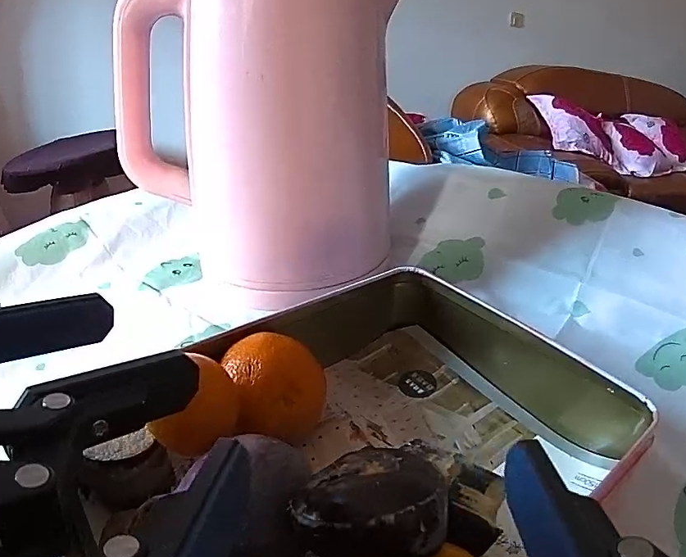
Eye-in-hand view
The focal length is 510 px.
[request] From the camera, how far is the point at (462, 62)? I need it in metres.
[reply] 2.53m.
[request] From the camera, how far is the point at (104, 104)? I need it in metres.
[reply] 2.04m.
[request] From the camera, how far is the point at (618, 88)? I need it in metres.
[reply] 2.59m.
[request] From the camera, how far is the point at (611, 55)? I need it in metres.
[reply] 2.75m.
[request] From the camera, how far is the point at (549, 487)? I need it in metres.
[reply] 0.09m.
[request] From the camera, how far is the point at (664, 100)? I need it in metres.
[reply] 2.70m.
